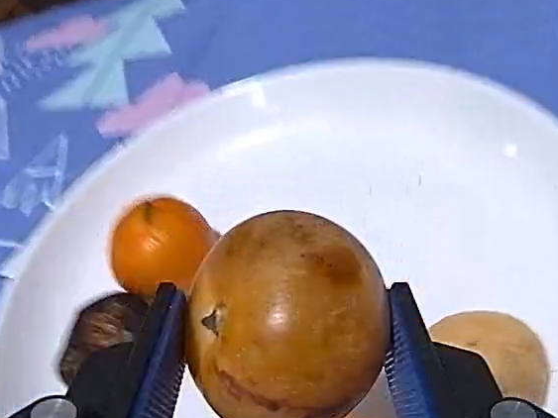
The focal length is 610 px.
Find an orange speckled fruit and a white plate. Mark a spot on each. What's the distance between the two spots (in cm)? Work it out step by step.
Orange speckled fruit: at (164, 241), depth ~ 24.0 cm
White plate: at (472, 196), depth ~ 24.8 cm
Gap in the image plane ~ 12.8 cm
Depth gap = 24.8 - 24.0 = 0.8 cm
Total distance = sqrt(gap in the image plane**2 + depth gap**2) = sqrt(12.8**2 + 0.8**2) = 12.8 cm
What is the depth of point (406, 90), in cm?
28.0
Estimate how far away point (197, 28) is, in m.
0.436
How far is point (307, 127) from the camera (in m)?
0.300
